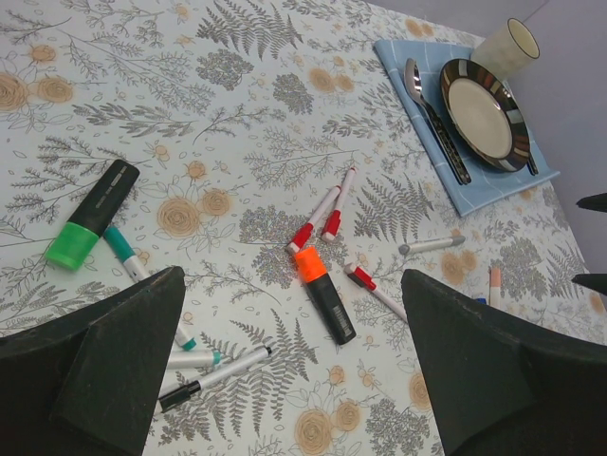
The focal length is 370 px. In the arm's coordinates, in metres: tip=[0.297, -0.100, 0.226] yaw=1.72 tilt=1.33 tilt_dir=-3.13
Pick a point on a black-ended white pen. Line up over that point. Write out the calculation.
Black-ended white pen: pixel (213, 377)
Going straight down, the gripper lands at: (181, 338)
Gap right in the picture ≈ 0.031 m
Gap up in the picture ≈ -0.030 m
Picture right, in the arm's axes = (cos(yaw), sin(yaw)) = (cos(1.72), sin(1.72)) = (-0.149, 0.989)
Picture up, in the arm's axes = (-sin(yaw), cos(yaw)) = (-0.989, -0.149)
Move = gap right × picture right + gap up × picture up = 0.031 × (-0.149, 0.989) + (-0.030) × (-0.989, -0.149) = (0.025, 0.035) m
Goal = tip + move = (0.297, -0.100) + (0.025, 0.035) = (0.322, -0.065) m
Distance to move = √(0.025² + 0.035²) = 0.043 m
Lined up before the move (within 0.02 m)? 0.043 ≥ 0.02, so no
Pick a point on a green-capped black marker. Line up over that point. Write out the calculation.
Green-capped black marker: pixel (94, 214)
Going straight down, the gripper lands at: (181, 338)
Gap right in the picture ≈ -0.084 m
Gap up in the picture ≈ 0.091 m
Picture right, in the arm's axes = (cos(yaw), sin(yaw)) = (cos(1.72), sin(1.72)) = (-0.149, 0.989)
Picture up, in the arm's axes = (-sin(yaw), cos(yaw)) = (-0.989, -0.149)
Move = gap right × picture right + gap up × picture up = -0.084 × (-0.149, 0.989) + 0.091 × (-0.989, -0.149) = (-0.077, -0.097) m
Goal = tip + move = (0.297, -0.100) + (-0.077, -0.097) = (0.220, -0.197) m
Distance to move = √((-0.077)² + (-0.097)²) = 0.124 m
Lined up before the move (within 0.02 m)? 0.124 ≥ 0.02, so no
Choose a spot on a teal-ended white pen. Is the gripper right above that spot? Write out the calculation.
Teal-ended white pen: pixel (123, 252)
Going straight down, the gripper lands at: (181, 338)
Gap right in the picture ≈ -0.057 m
Gap up in the picture ≈ 0.066 m
Picture right, in the arm's axes = (cos(yaw), sin(yaw)) = (cos(1.72), sin(1.72)) = (-0.149, 0.989)
Picture up, in the arm's axes = (-sin(yaw), cos(yaw)) = (-0.989, -0.149)
Move = gap right × picture right + gap up × picture up = -0.057 × (-0.149, 0.989) + 0.066 × (-0.989, -0.149) = (-0.057, -0.066) m
Goal = tip + move = (0.297, -0.100) + (-0.057, -0.066) = (0.240, -0.166) m
Distance to move = √((-0.057)² + (-0.066)²) = 0.087 m
Lined up (within 0.02 m)? 0.087 ≥ 0.02, so no
